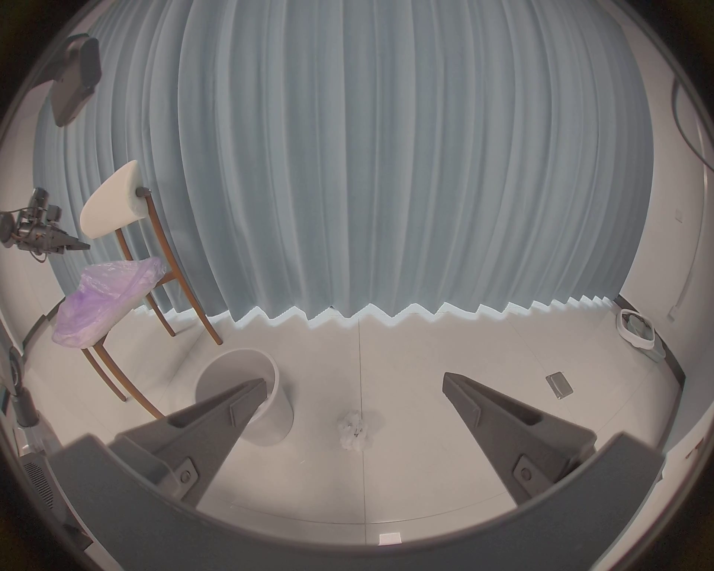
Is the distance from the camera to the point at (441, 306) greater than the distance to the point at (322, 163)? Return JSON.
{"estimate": true}
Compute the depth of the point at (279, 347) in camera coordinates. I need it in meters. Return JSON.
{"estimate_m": 0.759}
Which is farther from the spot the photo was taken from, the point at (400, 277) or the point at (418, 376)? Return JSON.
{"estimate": "point at (400, 277)"}
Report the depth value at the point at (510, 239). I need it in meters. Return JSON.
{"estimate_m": 0.664}
